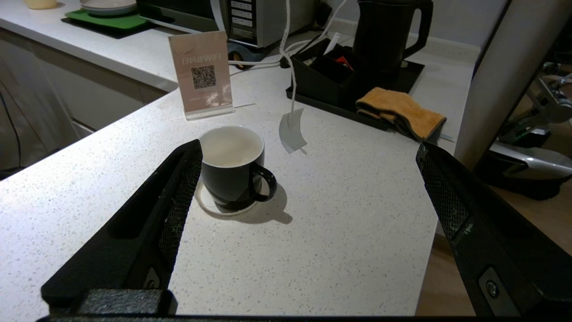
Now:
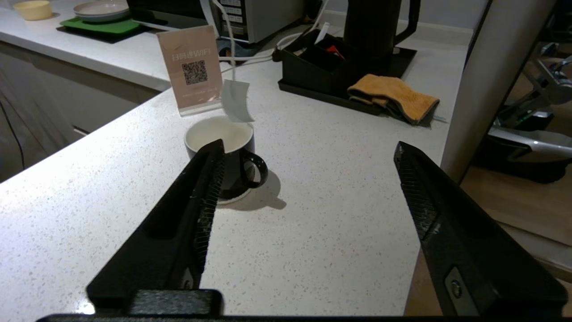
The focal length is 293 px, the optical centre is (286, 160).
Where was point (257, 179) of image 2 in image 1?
[265, 192]
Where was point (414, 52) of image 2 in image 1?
[422, 66]
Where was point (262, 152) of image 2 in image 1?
[269, 162]
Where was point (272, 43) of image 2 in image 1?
[280, 48]
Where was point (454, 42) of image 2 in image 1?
[461, 59]
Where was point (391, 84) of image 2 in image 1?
[399, 99]
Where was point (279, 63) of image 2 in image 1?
[288, 71]
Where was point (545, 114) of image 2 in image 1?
[542, 132]
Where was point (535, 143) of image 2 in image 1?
[531, 160]
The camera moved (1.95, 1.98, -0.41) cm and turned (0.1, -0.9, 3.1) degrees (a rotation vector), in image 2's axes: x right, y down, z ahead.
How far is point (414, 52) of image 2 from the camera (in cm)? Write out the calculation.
Match in image 1: (422, 66)
Lens distortion: small
Corrected for the turn = (422, 66) rotated by (-0.1, 0.9, -3.1) degrees = (422, 58)
Disparity in x = 422 - 414 = 8 px, too small to triangulate
Depth by eye ~ 75.9 cm
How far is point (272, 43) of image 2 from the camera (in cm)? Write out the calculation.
Match in image 1: (280, 48)
Lens distortion: small
Corrected for the turn = (280, 48) rotated by (-0.1, 0.9, -3.1) degrees = (279, 49)
Disparity in x = 279 - 272 = 7 px, too small to triangulate
Depth by eye ~ 86.1 cm
